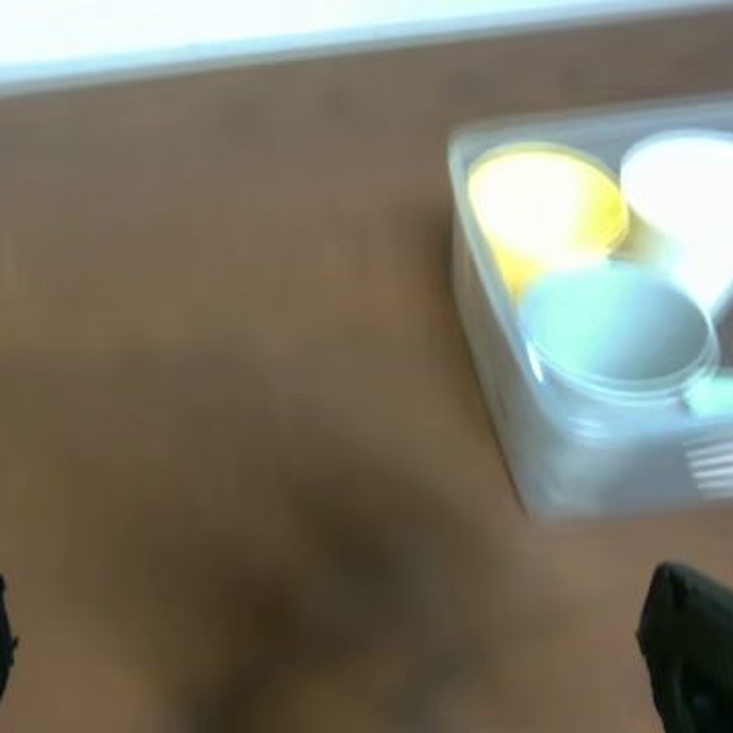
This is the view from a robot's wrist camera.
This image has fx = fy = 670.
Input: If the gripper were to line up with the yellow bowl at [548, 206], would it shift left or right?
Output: Right, no doubt.
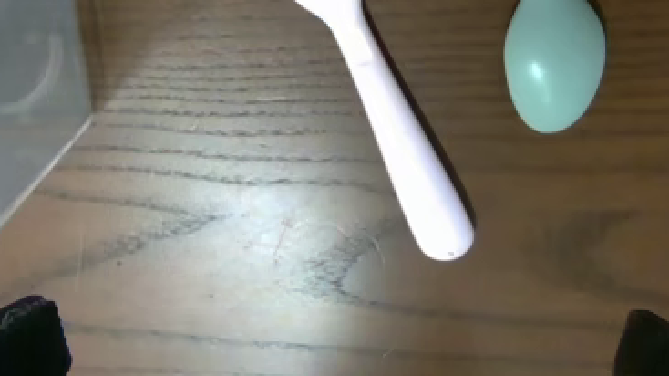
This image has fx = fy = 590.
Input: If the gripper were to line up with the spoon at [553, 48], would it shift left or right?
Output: Right, no doubt.
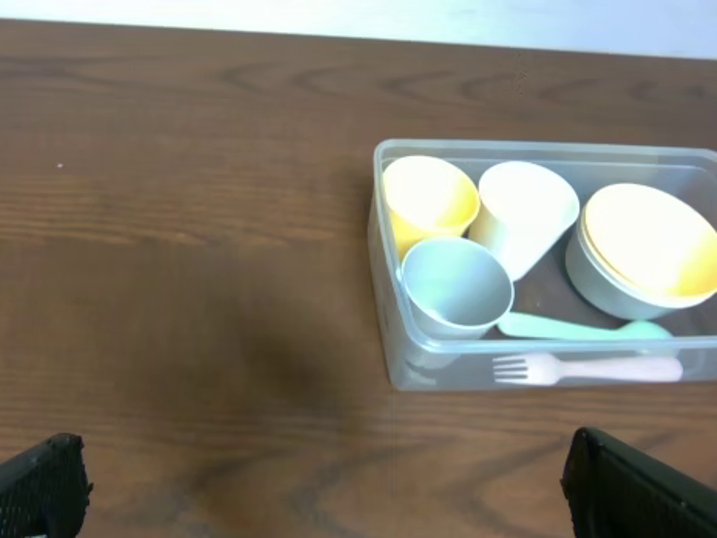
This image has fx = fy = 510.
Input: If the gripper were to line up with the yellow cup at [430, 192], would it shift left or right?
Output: Right, no doubt.
